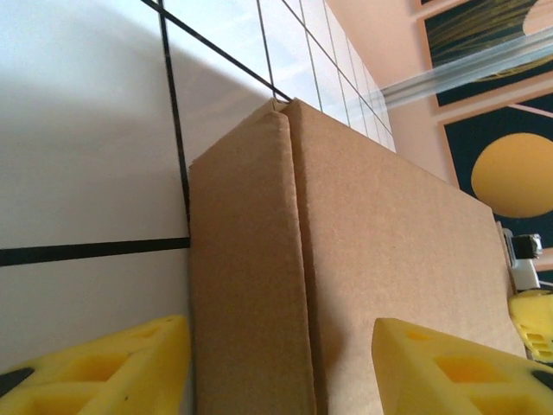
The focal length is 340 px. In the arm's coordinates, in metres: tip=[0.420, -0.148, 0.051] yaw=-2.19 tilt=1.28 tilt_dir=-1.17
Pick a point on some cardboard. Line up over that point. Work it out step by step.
Cardboard: at (323, 235)
Where the gripper would land: (279, 334)
Error right in the image ≈ 0.002 m
Error up in the image ≈ 0.027 m
Image right, in the arm's axes = (cos(yaw), sin(yaw)) = (cos(-2.19), sin(-2.19)) = (-0.580, -0.814)
Image up, in the arm's axes = (-sin(yaw), cos(yaw)) = (0.814, -0.580)
Move = error right × image right + error up × image up = 0.002 × (-0.580, -0.814) + 0.027 × (0.814, -0.580) = (0.021, -0.017) m
Target = tip + move = (0.420, -0.148) + (0.021, -0.017) = (0.441, -0.165) m
Distance to move = √(0.021² + (-0.017)²) = 0.027 m
Lined up before moving (within 0.02 m)? 0.027 ≥ 0.02, so no
